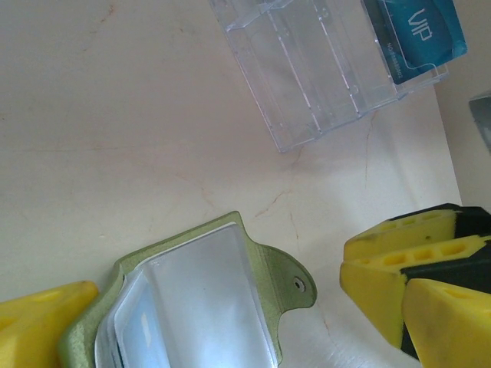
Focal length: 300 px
gripper advance to level with the teal credit card (m): 0.18
TCP correction for the teal credit card (m): 0.13 right, 0.08 up
